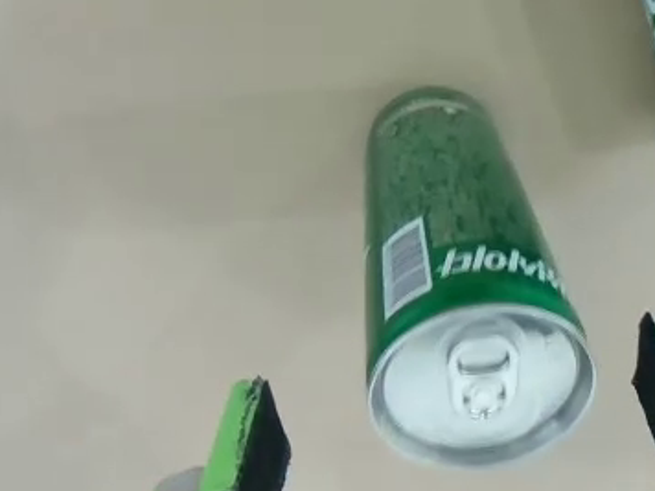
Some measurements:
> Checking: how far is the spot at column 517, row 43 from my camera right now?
0.224 metres
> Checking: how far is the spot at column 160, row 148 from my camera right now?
0.255 metres
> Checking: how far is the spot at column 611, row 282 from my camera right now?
0.280 metres
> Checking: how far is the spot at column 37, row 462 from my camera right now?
0.374 metres
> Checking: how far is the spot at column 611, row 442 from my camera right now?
0.340 metres
